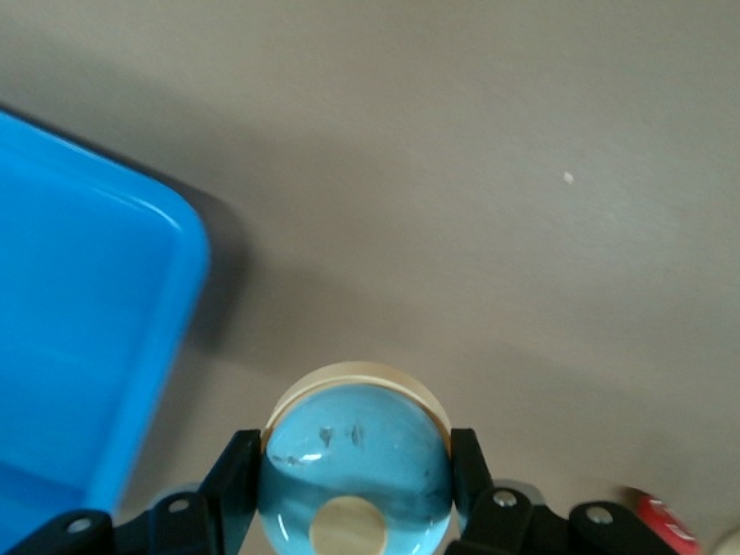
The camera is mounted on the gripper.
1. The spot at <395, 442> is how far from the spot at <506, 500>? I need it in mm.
33 millimeters.
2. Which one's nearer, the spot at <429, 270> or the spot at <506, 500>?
The spot at <506, 500>.
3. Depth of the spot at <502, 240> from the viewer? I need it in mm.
284 millimeters.
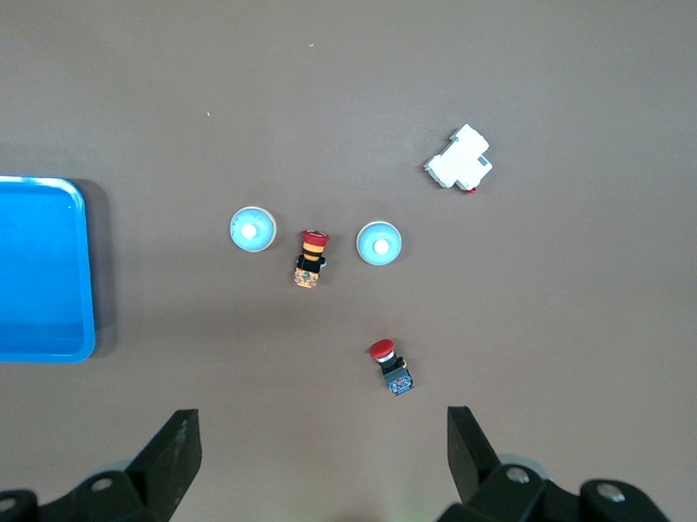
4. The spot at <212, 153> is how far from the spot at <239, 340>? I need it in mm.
275 millimeters.
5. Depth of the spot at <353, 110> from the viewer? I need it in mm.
577 millimeters.
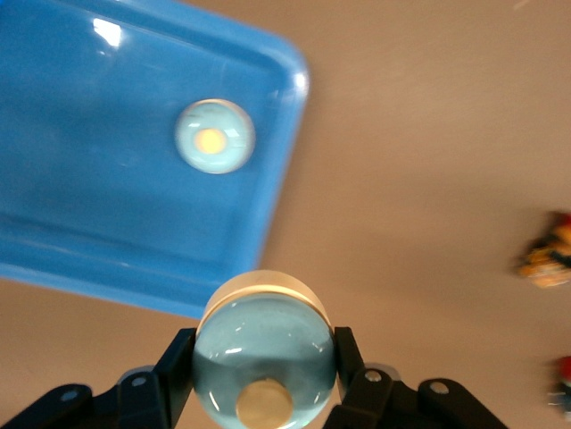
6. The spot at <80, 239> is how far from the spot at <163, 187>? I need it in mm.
99 millimeters.
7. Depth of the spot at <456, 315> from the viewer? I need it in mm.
393 millimeters.
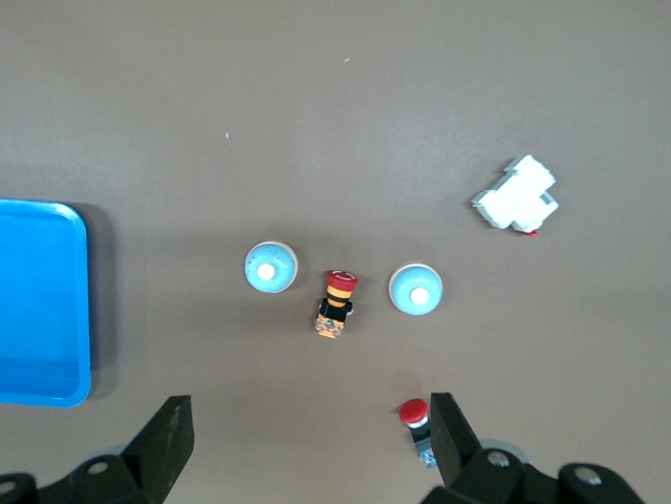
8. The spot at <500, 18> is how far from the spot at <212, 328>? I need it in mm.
506 millimeters.
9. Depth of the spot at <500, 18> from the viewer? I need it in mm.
454 millimeters.
